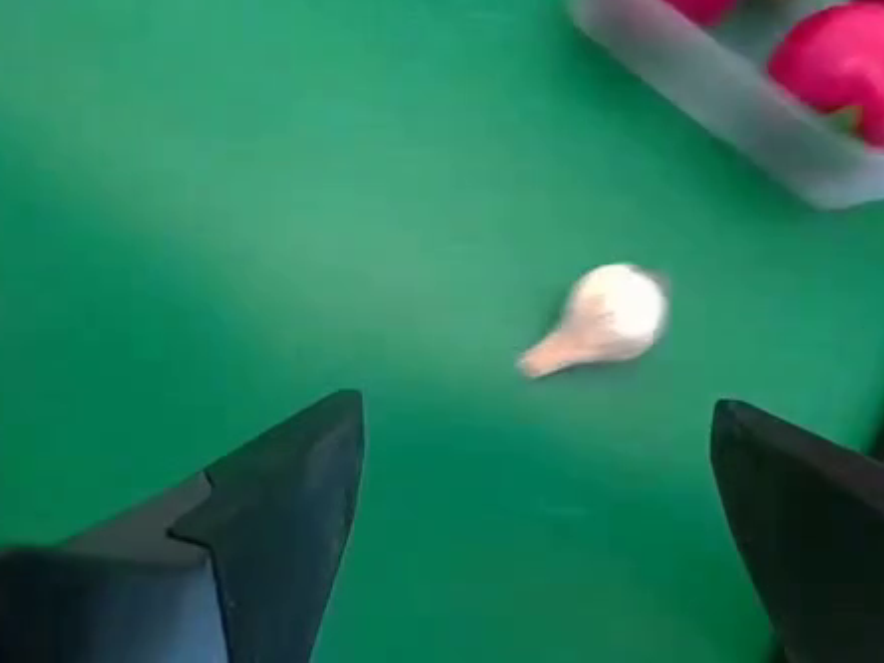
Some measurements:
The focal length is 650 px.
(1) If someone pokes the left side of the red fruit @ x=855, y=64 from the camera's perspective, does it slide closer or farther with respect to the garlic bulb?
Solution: Farther
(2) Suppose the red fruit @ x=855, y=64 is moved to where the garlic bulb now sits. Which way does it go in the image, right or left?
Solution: Left
